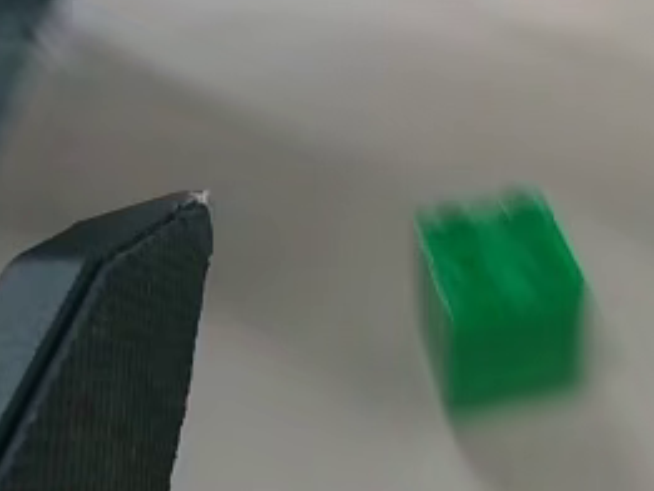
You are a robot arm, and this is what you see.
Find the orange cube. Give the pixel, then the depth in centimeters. not in the image
